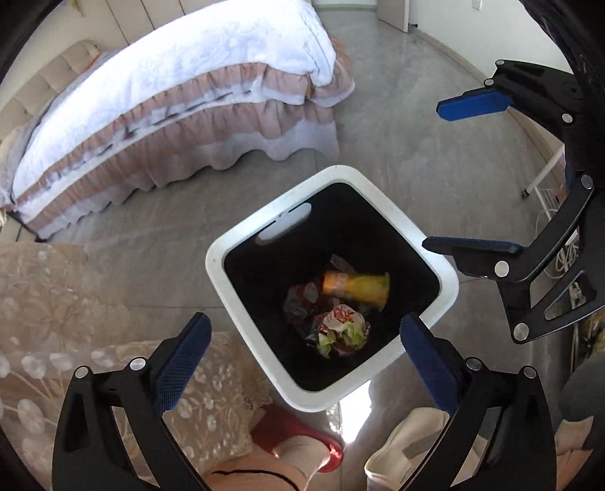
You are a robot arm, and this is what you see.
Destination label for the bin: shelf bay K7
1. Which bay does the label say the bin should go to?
Bay K7
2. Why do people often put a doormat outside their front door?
So that people can wipe dirt off their shoes before coming in.
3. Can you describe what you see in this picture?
A white-rimmed bin with some crumpled wrappers and a yellow item inside stands on a grey floor near a bed with a pink ruffled skirt, with black gripper fingers around the edges.
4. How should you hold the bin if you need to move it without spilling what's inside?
By the rim, keeping it upright
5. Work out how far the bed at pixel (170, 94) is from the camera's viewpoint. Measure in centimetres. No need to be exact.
Measured from the camera, the bed at pixel (170, 94) is 36 centimetres away.
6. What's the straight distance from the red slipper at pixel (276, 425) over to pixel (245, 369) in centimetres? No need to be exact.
The 3D distance between the red slipper at pixel (276, 425) and pixel (245, 369) comes to 14 centimetres.
